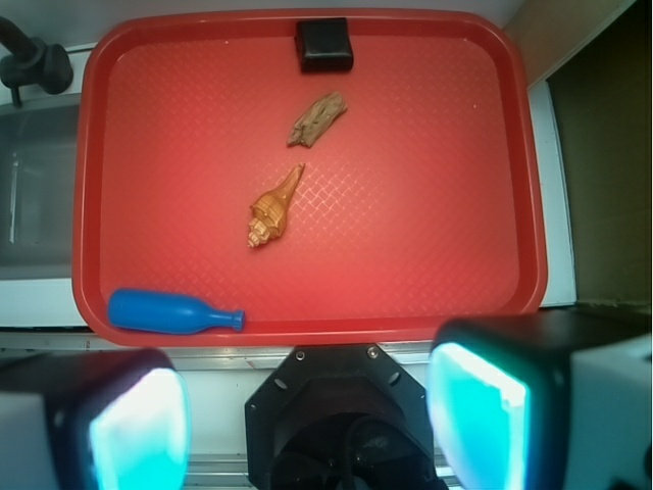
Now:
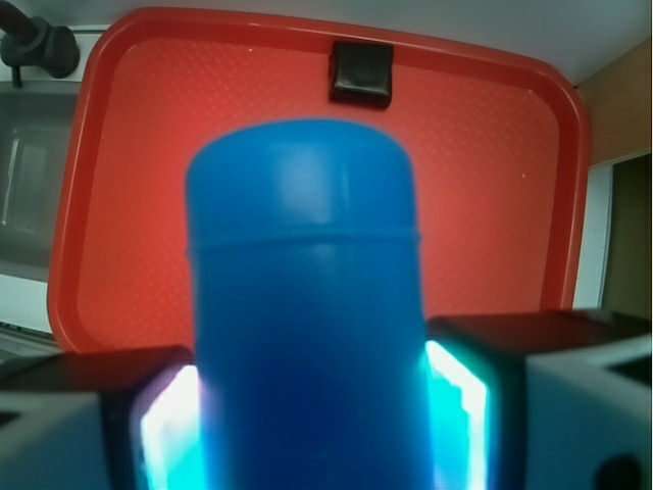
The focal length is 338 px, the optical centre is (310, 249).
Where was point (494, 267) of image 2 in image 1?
[469, 185]
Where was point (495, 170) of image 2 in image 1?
[451, 106]
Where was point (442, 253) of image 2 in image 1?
[422, 180]
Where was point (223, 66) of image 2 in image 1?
[205, 59]
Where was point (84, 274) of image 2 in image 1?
[105, 259]
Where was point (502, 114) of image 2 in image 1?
[446, 61]
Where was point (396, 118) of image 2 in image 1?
[360, 77]
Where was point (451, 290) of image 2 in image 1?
[437, 210]
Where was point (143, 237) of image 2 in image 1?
[157, 214]
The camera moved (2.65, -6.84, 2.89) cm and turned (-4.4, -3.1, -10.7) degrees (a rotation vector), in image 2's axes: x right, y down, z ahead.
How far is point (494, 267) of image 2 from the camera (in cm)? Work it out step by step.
In image 1: (469, 185)
Lens distortion: small
Without the rotation = (469, 185) rotated by (4.4, 3.1, 10.7) degrees = (507, 190)
Parallax in y = 190 − 267 = -77 px
Pixels from centre = 190 − 249 = -59 px
Depth = (focal length × move down − pixels from centre × move ahead) ÷ parallax = (338 × (-6.84) − (-59) × 2.89) ÷ (-77) = (-2311.92 − (-170.51)) ÷ (-77) = -2141.41 ÷ (-77) = 27.8 cm
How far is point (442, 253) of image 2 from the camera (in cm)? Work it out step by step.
In image 1: (422, 180)
Lens distortion: small
Without the rotation = (422, 180) rotated by (4.4, 3.1, 10.7) degrees = (459, 176)
Parallax in y = 176 − 253 = -77 px
Pixels from centre = 176 − 249 = -73 px
Depth = (focal length × move down − pixels from centre × move ahead) ÷ parallax = (338 × (-6.84) − (-73) × 2.89) ÷ (-77) = (-2311.92 − (-210.97)) ÷ (-77) = -2100.95 ÷ (-77) = 27.3 cm
